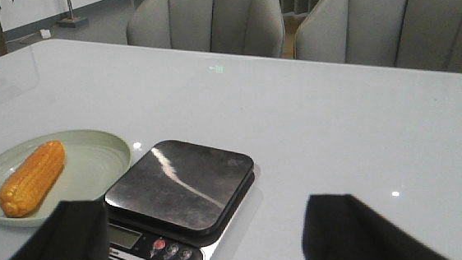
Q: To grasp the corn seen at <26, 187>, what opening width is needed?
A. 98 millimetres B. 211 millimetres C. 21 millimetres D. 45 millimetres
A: D
